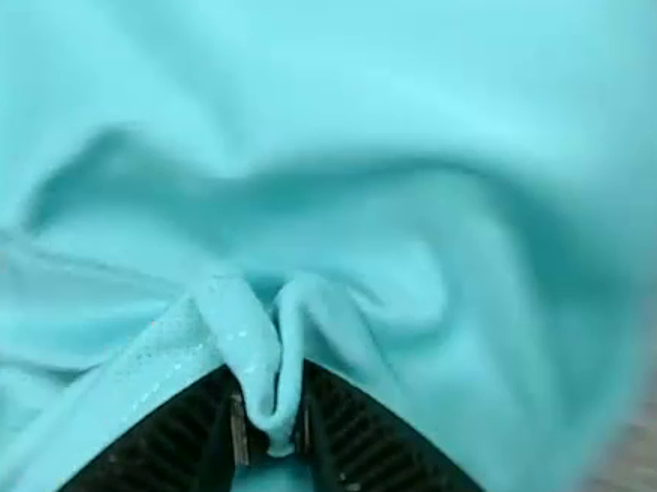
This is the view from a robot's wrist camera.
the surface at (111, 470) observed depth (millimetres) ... 95
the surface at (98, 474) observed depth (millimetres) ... 93
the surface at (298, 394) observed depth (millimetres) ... 126
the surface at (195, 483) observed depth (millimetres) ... 95
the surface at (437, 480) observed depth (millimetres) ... 94
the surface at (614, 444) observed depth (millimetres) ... 226
